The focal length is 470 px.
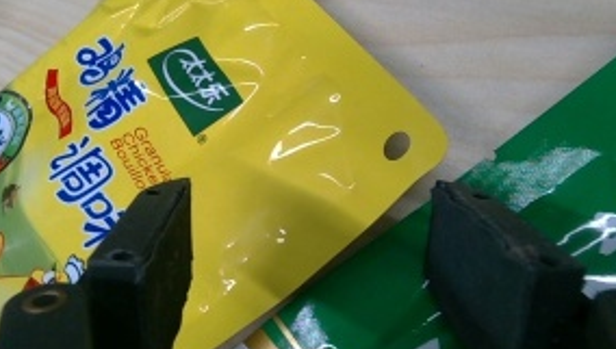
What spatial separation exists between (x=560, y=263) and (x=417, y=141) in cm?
5.8

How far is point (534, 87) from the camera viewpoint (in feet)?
0.414

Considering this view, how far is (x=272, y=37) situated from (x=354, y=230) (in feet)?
0.221

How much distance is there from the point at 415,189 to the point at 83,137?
0.105 m

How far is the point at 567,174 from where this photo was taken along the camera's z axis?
0.108m

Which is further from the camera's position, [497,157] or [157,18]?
[157,18]

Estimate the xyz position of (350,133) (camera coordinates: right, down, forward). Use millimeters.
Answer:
(11, -11, 126)

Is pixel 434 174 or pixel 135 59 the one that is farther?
pixel 135 59

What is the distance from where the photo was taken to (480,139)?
126 millimetres

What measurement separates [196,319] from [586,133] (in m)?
0.104

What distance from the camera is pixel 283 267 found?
0.122 meters

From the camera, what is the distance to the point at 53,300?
63 millimetres

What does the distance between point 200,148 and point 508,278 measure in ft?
0.317

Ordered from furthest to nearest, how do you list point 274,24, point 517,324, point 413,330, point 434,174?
point 274,24, point 434,174, point 413,330, point 517,324

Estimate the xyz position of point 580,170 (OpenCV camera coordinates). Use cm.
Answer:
(5.9, -0.1, 10.8)

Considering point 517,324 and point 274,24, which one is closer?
point 517,324

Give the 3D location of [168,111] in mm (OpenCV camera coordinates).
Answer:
(-44, -20, 145)

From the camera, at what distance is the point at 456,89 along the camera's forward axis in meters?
0.133

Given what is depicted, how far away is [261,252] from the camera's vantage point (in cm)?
12.3

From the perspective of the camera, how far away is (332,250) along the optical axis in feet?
0.394

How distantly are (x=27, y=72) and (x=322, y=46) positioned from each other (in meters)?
0.119

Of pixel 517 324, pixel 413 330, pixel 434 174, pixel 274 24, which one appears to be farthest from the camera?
pixel 274 24

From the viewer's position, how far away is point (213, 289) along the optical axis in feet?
0.407
